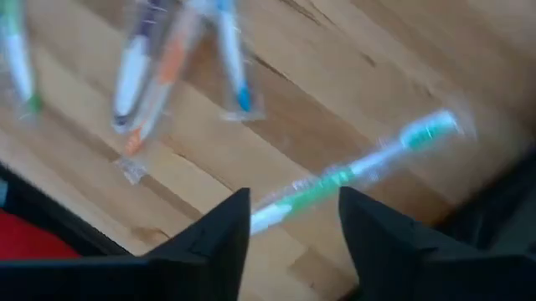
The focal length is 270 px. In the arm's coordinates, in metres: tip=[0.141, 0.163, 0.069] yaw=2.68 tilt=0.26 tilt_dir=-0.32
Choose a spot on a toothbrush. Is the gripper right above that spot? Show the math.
Toothbrush: pixel (307, 191)
Spot straight below the gripper: (320, 134)
Error right in the image ≈ -0.006 m
Error up in the image ≈ -0.044 m
Image right, in the arm's axes = (cos(yaw), sin(yaw)) = (cos(2.68), sin(2.68)) = (-0.895, 0.445)
Image up, in the arm's axes = (-sin(yaw), cos(yaw)) = (-0.445, -0.895)
Move = error right × image right + error up × image up = -0.006 × (-0.895, 0.445) + (-0.044) × (-0.445, -0.895) = (0.025, 0.037) m
New position = tip + move = (0.141, 0.163) + (0.025, 0.037) = (0.166, 0.200) m
Distance to move = √(0.025² + 0.037²) = 0.045 m
Lined up (within 0.02 m)? 0.045 ≥ 0.02, so no
